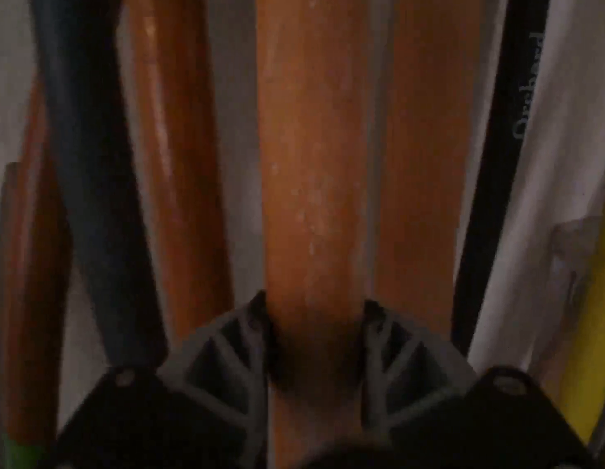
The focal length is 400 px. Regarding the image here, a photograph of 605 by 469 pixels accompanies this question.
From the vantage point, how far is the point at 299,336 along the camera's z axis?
0.110m

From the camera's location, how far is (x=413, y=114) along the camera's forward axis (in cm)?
13.4

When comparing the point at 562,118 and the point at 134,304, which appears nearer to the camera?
the point at 134,304

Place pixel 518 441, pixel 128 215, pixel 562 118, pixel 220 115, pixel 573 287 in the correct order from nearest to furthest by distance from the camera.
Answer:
pixel 518 441, pixel 128 215, pixel 220 115, pixel 562 118, pixel 573 287

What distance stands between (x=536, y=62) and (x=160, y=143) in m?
0.257

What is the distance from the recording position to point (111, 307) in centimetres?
17.4

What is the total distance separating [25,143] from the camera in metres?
0.167

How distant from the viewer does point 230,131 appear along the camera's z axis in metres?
0.259

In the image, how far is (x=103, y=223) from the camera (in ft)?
0.513

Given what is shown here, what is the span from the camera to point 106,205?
154 mm

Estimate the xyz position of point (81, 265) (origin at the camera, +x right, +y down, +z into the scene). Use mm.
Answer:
(-94, 14, 168)

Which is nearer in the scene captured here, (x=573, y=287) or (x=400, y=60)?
(x=400, y=60)

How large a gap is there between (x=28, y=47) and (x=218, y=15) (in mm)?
108

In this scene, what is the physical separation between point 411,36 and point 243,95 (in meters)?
0.147

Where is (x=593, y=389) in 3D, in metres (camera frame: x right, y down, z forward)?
(0.138, 0.076, 0.175)

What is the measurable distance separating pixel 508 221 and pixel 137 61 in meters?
0.400

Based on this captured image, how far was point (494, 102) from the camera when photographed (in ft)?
0.878

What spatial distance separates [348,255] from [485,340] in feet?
1.565

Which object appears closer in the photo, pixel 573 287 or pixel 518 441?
pixel 518 441

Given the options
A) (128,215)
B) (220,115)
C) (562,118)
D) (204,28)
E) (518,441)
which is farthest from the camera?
(562,118)

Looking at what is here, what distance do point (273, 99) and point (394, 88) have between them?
6.4 centimetres

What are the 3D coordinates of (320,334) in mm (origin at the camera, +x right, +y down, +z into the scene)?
(5, 27, 109)

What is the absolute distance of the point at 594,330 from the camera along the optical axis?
6.55 inches
